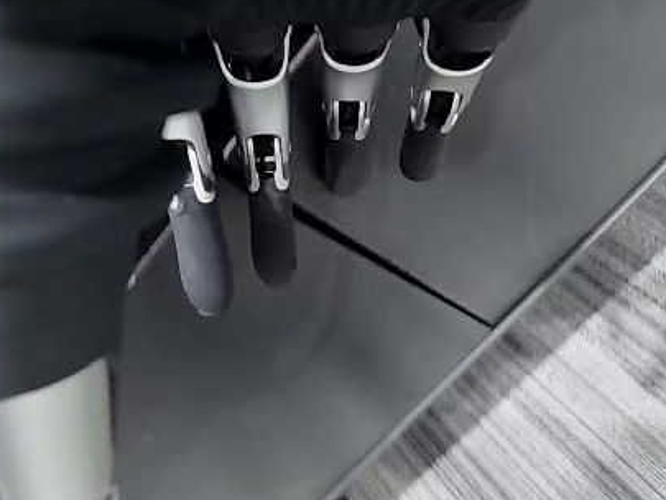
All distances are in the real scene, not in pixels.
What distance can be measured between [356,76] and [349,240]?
0.10 meters

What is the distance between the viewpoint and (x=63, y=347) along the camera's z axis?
2.45 inches

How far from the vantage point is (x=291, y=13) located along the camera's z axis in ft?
0.26

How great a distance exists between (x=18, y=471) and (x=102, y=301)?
0.02 metres

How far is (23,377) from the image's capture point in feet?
0.20

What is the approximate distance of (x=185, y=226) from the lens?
15.1 cm

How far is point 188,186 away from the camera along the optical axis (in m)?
0.14

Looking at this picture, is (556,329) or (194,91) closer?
(194,91)

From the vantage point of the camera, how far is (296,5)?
0.08m

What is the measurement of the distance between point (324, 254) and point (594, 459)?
526 mm

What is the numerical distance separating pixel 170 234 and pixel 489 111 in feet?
0.49

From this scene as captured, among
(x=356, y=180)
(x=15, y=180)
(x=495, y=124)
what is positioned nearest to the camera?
(x=15, y=180)

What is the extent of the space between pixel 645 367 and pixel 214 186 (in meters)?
0.61

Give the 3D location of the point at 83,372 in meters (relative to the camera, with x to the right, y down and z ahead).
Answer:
(-0.033, 0.016, 0.065)

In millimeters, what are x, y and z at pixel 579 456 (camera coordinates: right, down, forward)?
(280, 236, 600)

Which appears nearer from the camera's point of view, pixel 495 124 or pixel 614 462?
pixel 495 124

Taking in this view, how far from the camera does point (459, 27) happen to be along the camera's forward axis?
0.337ft

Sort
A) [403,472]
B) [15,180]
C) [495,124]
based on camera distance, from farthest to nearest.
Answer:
1. [403,472]
2. [495,124]
3. [15,180]

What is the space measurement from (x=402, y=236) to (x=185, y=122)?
152mm

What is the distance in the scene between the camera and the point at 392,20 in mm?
84

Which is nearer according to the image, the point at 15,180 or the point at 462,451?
the point at 15,180

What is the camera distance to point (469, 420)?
2.194ft

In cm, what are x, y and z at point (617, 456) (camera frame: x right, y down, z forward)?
(31.3, 22.9, 58.4)
